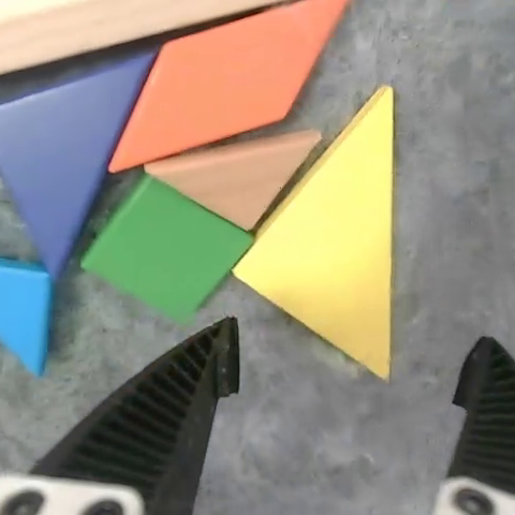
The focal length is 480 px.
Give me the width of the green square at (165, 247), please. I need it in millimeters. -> 37 millimeters
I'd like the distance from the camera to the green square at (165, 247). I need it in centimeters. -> 14.2 centimeters
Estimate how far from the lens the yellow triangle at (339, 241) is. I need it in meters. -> 0.151 meters
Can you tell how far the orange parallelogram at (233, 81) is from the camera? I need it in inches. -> 5.0 inches
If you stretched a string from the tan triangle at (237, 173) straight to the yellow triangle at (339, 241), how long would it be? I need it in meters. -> 0.039 meters
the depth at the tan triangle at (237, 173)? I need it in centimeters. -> 13.7 centimeters
